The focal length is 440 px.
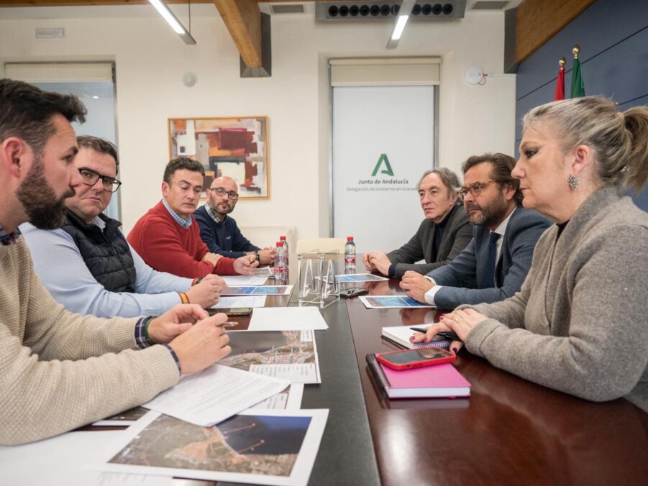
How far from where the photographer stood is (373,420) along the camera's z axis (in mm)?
832

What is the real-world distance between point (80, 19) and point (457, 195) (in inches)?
172

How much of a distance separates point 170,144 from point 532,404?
4.60 metres

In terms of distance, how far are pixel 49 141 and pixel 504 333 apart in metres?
1.16

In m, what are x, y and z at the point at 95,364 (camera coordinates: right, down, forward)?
(-0.44, 0.24, 0.84)

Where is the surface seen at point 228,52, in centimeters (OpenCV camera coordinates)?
(-103, -204, 469)

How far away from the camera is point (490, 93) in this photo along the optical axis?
4.77 meters

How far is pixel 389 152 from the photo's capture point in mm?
5160

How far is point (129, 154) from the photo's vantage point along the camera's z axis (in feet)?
15.7

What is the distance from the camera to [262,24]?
4.59 m

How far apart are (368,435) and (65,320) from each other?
34.0 inches

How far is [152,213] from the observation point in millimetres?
2684

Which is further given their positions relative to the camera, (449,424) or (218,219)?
(218,219)

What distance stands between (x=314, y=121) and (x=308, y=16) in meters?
1.10

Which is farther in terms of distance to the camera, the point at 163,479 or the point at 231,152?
the point at 231,152

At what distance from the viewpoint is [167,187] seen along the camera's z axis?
9.32ft

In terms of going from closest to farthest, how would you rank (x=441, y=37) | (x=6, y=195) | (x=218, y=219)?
1. (x=6, y=195)
2. (x=218, y=219)
3. (x=441, y=37)

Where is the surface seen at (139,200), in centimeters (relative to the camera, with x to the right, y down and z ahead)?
(-205, -47, 483)

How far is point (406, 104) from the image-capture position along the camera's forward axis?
512cm

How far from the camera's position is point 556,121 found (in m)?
1.21

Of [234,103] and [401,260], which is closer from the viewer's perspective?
[401,260]

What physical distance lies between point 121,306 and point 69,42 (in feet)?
14.3

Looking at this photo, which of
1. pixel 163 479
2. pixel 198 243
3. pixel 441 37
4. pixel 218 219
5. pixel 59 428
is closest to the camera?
pixel 163 479
